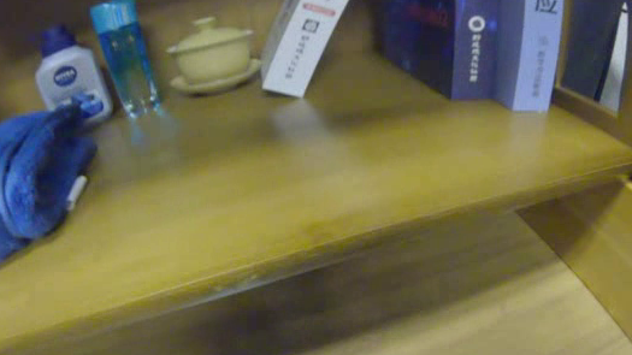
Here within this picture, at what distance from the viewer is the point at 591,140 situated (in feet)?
0.73

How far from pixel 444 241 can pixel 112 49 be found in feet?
1.16

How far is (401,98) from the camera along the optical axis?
0.30 metres

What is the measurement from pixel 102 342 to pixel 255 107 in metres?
0.24

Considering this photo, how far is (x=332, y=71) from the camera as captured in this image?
0.39 meters

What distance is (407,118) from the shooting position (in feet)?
0.86

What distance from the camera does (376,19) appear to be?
0.44m

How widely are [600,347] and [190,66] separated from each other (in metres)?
0.42

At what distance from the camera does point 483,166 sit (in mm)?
197

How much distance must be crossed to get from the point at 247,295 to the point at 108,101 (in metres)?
0.27

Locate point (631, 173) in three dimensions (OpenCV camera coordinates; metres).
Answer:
(0.204, -0.020, 0.202)

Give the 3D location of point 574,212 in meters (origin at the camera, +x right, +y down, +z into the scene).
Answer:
(0.192, 0.018, 0.251)

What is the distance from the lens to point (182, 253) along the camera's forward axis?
0.527 feet

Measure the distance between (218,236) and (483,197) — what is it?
12.2 cm

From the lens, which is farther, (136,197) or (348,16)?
(348,16)

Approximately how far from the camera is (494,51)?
0.26 meters

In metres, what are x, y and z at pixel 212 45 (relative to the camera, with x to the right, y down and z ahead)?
(-0.091, -0.139, 0.326)

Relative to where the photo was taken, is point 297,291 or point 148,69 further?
point 148,69

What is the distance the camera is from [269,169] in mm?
217

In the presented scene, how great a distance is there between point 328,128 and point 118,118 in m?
0.24

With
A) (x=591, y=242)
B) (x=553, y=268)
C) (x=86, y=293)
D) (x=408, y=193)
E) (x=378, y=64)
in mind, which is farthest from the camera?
(x=378, y=64)

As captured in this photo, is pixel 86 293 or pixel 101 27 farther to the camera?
pixel 101 27

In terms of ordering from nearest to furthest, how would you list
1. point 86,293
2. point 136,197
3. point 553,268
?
point 86,293
point 136,197
point 553,268
